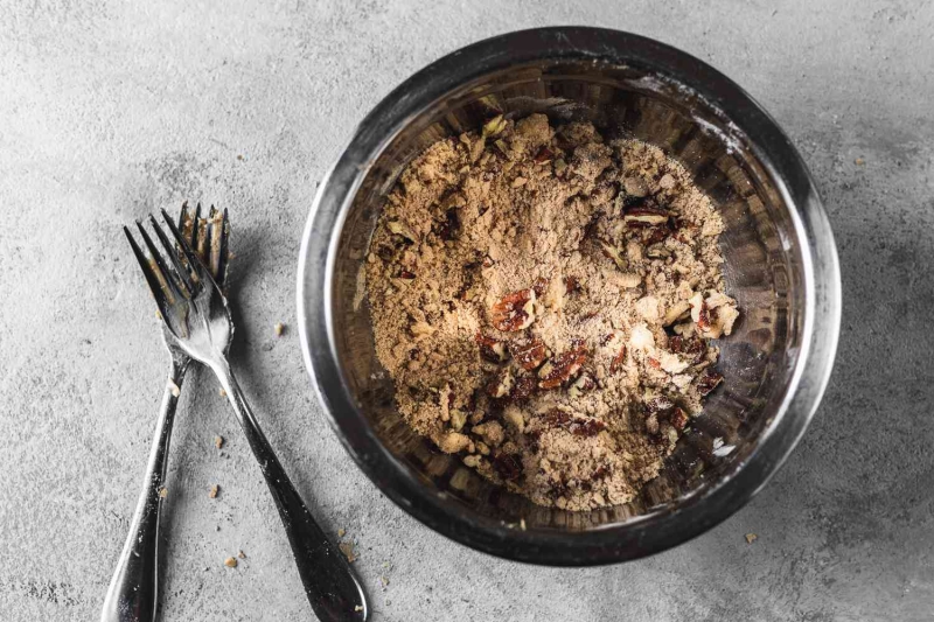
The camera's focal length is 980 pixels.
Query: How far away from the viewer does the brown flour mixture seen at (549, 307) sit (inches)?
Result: 16.7 inches.
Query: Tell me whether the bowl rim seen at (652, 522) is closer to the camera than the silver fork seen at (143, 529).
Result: Yes.
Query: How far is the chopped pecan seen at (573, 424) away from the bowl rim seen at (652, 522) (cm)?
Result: 5.9 centimetres.
